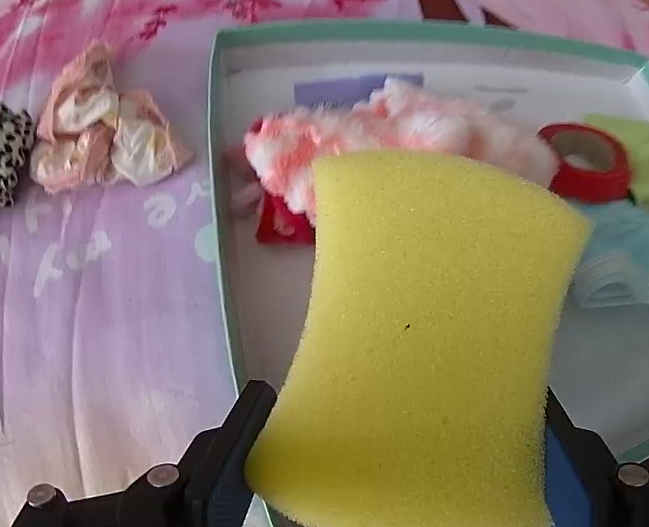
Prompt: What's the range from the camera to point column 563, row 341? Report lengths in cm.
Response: Estimated at 18.1 cm.

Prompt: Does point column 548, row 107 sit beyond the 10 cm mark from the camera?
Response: Yes.

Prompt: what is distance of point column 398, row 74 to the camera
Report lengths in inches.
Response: Estimated at 8.9 in.

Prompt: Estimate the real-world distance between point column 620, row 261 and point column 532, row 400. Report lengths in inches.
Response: I'd say 4.5 in.

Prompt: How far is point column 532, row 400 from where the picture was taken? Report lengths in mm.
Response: Around 93 mm.

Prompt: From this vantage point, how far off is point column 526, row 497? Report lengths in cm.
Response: Close to 8.6 cm.

